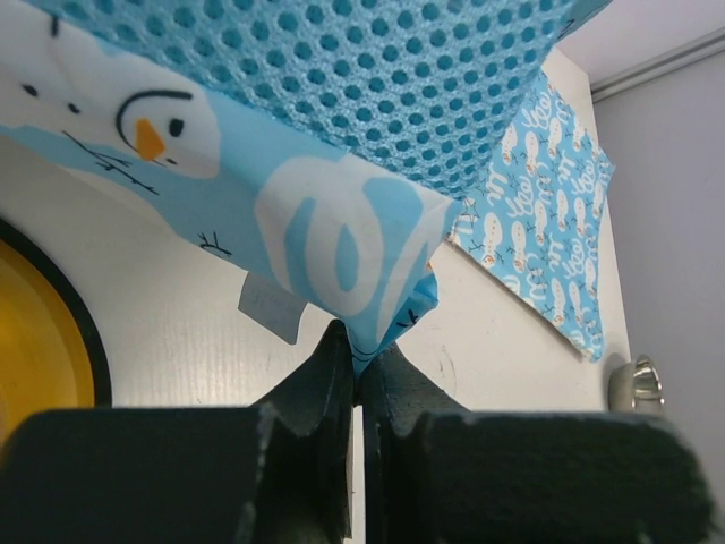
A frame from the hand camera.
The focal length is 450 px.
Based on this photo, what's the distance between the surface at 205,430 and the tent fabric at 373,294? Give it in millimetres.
Approx. 67 millimetres.
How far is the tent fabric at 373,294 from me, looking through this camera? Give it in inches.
Approx. 4 inches.
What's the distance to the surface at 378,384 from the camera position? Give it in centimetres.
Approx. 9 centimetres.
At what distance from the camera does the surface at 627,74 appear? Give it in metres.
Approx. 0.80 metres.
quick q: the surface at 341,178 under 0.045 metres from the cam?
Nope.
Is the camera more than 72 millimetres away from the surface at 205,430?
Nope.
